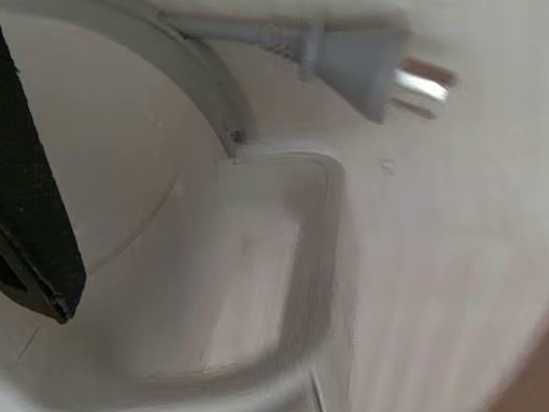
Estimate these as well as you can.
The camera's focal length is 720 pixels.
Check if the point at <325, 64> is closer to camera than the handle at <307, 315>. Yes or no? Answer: No.
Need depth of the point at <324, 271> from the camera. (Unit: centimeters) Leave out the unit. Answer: 19.0
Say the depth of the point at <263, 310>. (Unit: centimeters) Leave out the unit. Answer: 36.0
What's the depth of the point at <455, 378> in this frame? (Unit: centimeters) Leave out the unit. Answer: 36.4
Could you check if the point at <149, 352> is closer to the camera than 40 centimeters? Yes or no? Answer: Yes.
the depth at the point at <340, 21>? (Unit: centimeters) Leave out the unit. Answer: 28.7
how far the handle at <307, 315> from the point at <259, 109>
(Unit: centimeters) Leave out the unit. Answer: 14.9
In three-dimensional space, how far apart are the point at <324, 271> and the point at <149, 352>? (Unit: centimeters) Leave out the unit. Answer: 4.9
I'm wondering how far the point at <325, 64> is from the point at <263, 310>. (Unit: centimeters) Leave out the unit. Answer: 13.7
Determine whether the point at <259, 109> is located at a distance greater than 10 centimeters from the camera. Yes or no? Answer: Yes.
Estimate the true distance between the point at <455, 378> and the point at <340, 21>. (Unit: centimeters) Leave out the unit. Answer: 19.1
